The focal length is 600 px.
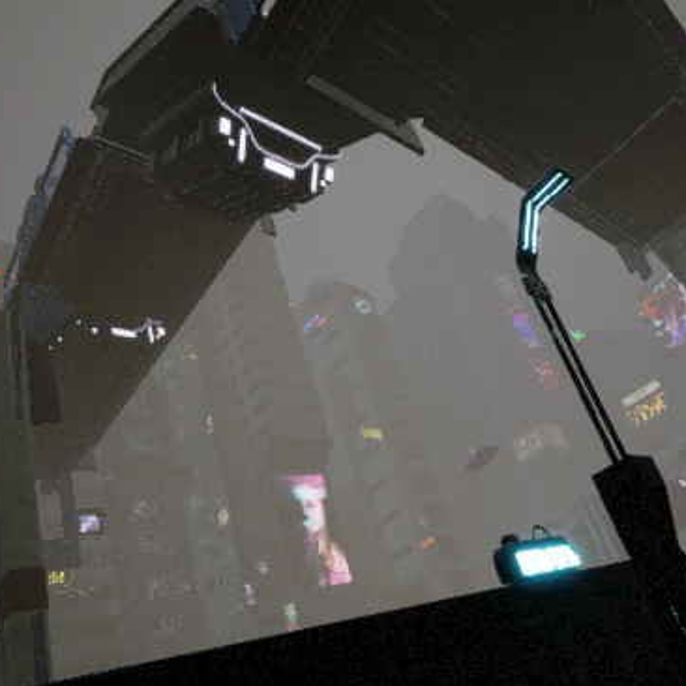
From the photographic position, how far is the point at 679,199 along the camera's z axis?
70.7ft

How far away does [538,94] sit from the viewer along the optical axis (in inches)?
646

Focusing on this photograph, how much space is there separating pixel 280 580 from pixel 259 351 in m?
28.8

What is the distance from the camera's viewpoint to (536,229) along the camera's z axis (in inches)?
333

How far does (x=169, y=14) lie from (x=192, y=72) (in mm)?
1747

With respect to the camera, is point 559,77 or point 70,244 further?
point 70,244

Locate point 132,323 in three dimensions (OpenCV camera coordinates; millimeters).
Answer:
(-7383, -488, 23042)

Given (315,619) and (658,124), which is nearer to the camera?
(658,124)

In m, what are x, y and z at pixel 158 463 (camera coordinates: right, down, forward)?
(-19.49, 13.40, 66.30)

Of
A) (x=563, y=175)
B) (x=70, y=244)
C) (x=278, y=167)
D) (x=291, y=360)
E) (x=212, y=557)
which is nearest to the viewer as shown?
(x=563, y=175)

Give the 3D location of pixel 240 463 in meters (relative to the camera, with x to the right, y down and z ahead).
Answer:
(-12.23, 15.16, 74.21)

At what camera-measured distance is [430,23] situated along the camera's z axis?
14.2 metres

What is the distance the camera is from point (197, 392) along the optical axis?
75.4m

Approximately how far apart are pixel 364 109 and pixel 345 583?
206ft

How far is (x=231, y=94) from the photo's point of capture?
16.1 meters

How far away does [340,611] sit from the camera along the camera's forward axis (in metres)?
65.3

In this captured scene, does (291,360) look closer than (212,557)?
No

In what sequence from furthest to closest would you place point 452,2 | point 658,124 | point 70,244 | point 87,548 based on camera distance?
point 87,548, point 70,244, point 658,124, point 452,2

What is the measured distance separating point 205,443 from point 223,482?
535 cm

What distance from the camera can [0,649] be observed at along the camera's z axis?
15.0 meters

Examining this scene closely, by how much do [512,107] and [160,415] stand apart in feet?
210

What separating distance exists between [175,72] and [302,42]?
150 inches

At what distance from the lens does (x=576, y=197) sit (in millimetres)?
20094
